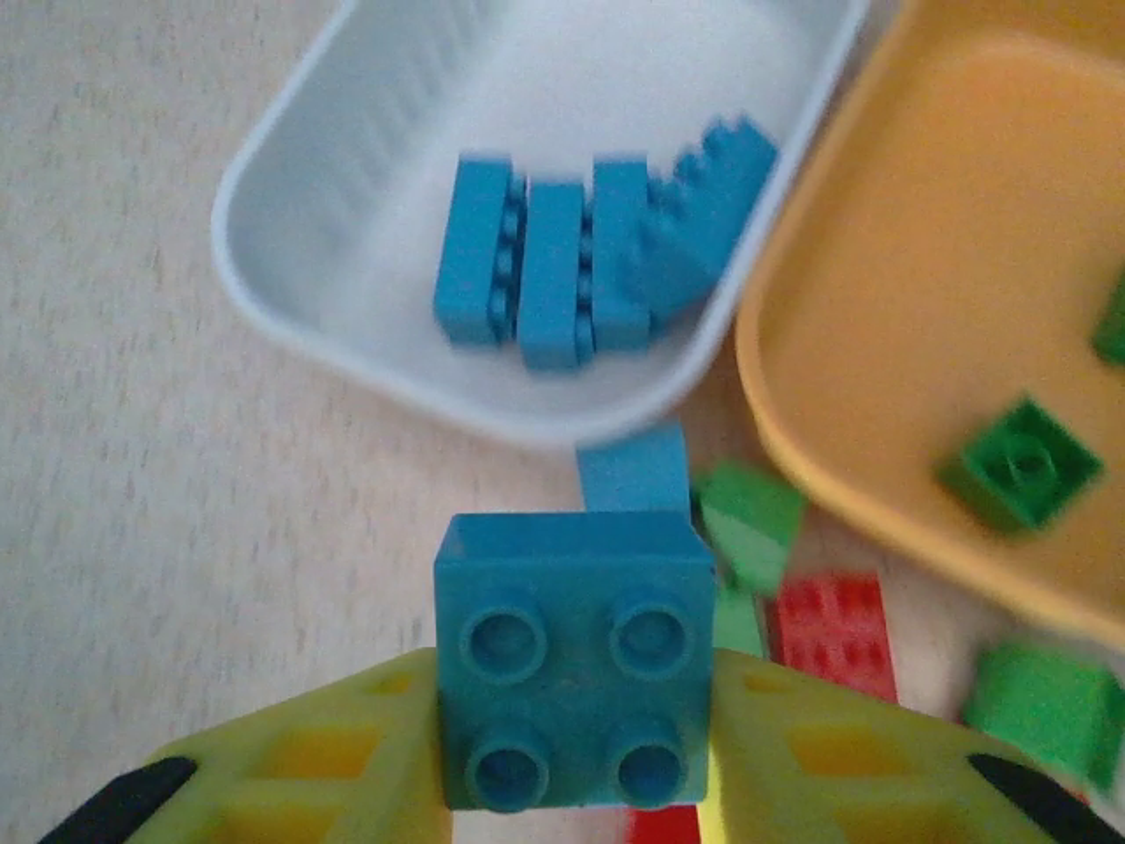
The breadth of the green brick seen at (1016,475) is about 4 centimeters.
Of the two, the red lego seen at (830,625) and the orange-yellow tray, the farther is the orange-yellow tray.
